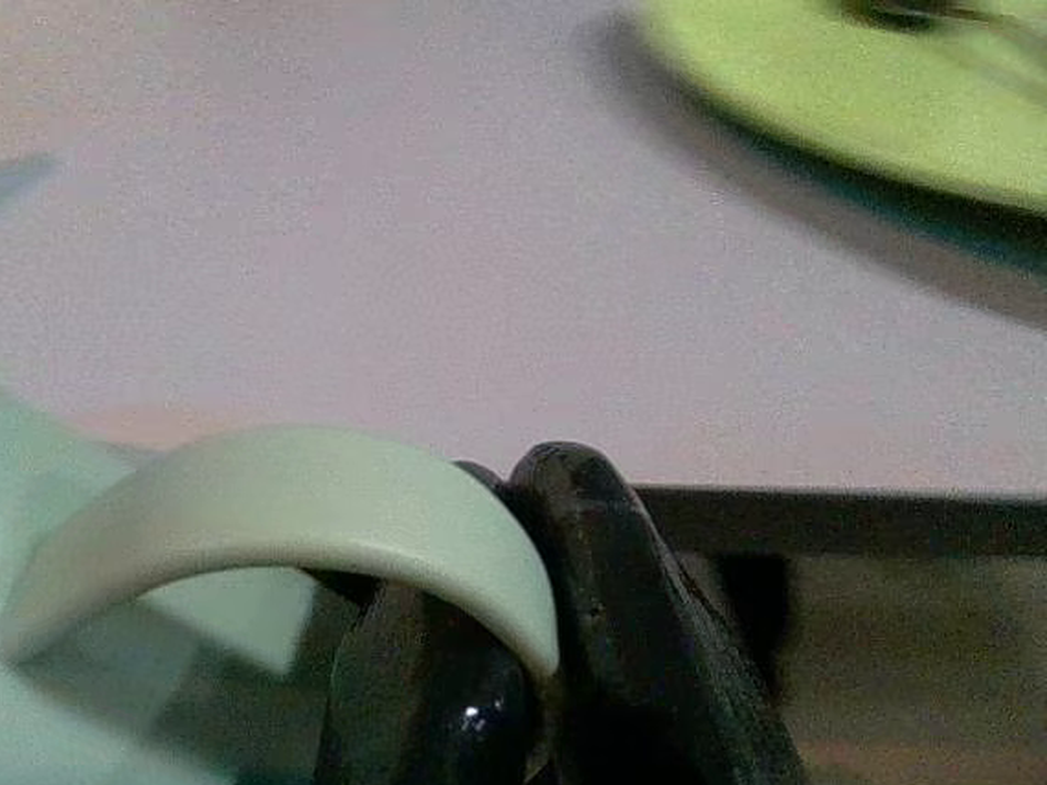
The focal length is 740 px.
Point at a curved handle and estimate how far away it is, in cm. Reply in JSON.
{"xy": [276, 517], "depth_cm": 5.9}
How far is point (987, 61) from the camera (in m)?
0.214
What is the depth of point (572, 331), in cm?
13.3
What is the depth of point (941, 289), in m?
0.144
